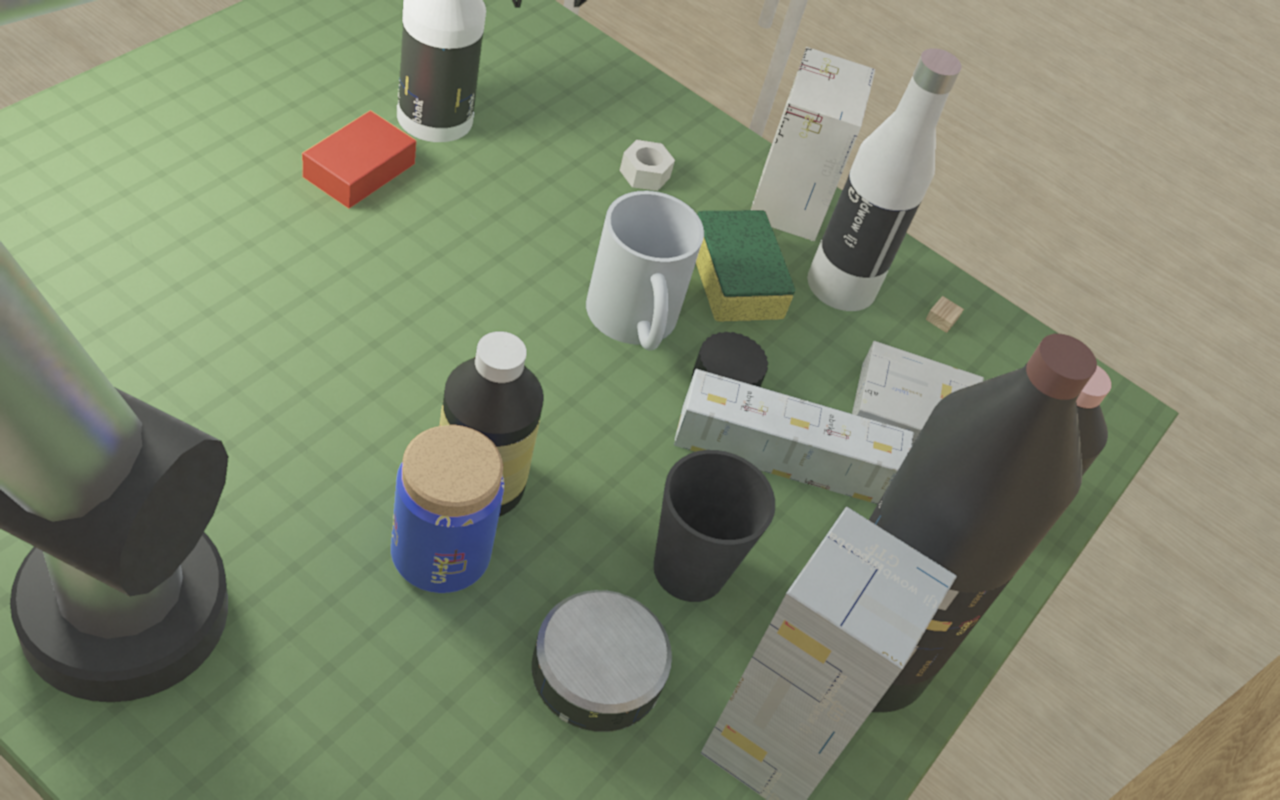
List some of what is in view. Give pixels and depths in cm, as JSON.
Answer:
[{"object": "sponge", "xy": [743, 266], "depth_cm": 105.7}, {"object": "box", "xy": [358, 159], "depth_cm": 106.2}]

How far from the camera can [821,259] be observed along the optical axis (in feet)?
3.554

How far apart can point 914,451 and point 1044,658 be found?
128.9 cm

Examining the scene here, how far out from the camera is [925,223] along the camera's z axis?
2.452 meters

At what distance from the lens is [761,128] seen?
2471 millimetres

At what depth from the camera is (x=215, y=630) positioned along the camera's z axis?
0.794 metres

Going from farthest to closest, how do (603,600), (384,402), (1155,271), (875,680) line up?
(1155,271) → (384,402) → (603,600) → (875,680)

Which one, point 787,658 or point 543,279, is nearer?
point 787,658

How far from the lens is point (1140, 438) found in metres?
1.072

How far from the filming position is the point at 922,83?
37.14 inches

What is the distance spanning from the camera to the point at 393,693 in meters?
0.814

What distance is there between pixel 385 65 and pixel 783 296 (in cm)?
42.3

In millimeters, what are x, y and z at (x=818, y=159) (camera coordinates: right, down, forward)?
(145, -196, 1081)

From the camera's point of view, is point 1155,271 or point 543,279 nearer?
point 543,279

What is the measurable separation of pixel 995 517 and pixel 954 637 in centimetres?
13.1

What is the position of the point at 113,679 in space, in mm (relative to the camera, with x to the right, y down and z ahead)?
(-299, 159, 753)

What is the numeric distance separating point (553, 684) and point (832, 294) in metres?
0.440

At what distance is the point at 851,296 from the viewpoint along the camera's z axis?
108.6 cm
